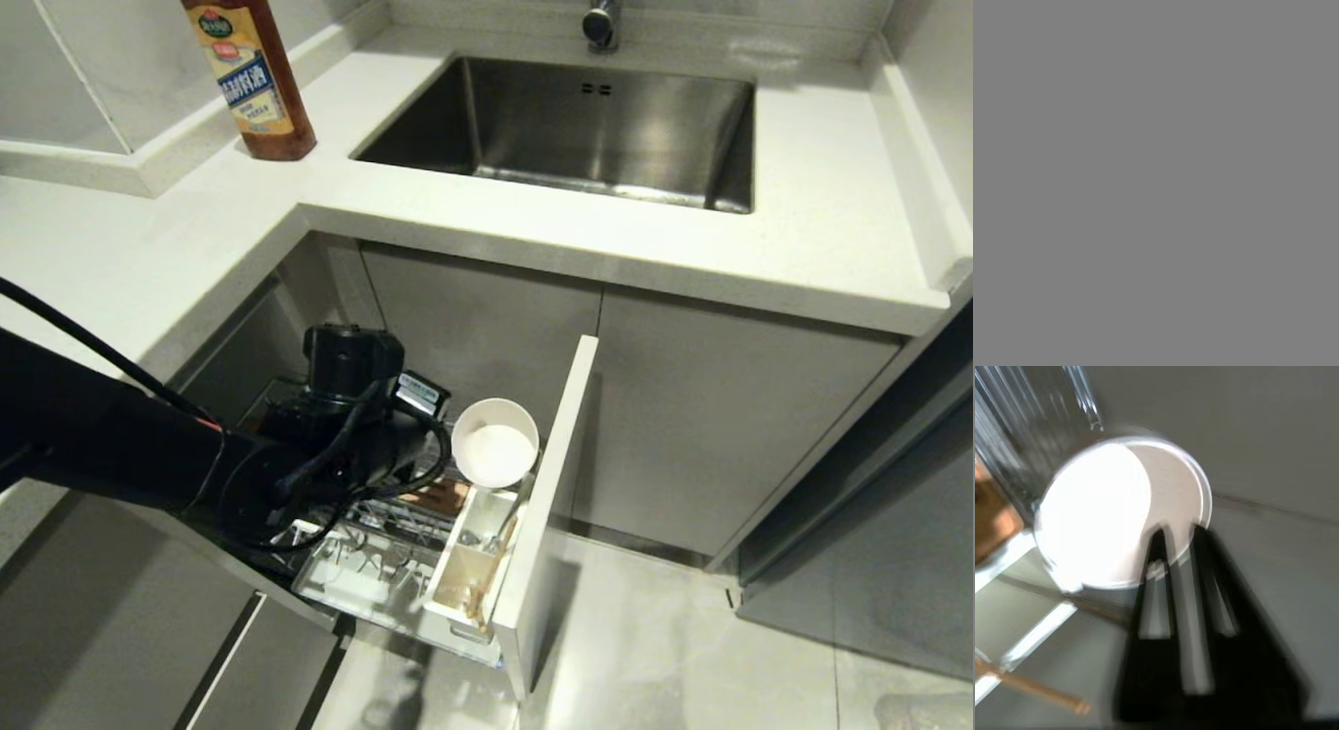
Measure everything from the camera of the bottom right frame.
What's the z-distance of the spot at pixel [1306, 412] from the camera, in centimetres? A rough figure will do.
around 22 centimetres
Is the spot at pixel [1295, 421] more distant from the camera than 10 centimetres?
yes
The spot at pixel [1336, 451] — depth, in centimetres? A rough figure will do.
around 22 centimetres
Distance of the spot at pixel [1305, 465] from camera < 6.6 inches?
no
